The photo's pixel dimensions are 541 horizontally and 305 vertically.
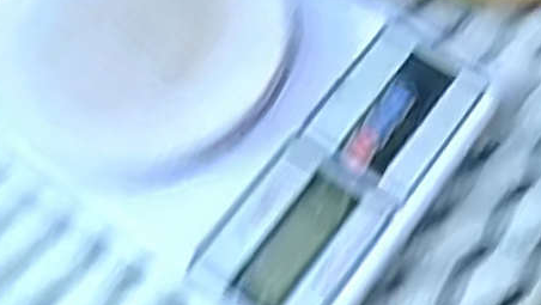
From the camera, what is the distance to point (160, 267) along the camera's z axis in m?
0.40

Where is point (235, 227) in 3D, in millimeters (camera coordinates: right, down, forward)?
(-14, 31, 394)

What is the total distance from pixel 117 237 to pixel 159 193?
2.5 cm

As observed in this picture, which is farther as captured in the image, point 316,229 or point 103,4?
point 103,4

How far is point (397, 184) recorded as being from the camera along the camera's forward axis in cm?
39.6

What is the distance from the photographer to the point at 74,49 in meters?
0.43

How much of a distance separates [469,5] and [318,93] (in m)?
0.09

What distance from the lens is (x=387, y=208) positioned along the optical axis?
1.282 ft

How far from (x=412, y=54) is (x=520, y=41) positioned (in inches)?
2.15

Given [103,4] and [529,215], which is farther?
[103,4]

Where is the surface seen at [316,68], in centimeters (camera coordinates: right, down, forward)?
(2.1, -3.8, 41.8)

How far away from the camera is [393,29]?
43.0cm

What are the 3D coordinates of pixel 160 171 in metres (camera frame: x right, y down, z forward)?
(-0.046, 0.008, 0.405)

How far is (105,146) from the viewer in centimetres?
41.5

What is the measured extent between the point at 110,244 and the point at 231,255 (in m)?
0.05

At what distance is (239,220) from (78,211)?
0.231 ft

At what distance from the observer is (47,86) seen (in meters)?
0.43

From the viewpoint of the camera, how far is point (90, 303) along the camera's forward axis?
397mm

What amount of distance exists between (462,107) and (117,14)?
16.5 centimetres

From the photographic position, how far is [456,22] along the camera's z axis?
0.44 meters
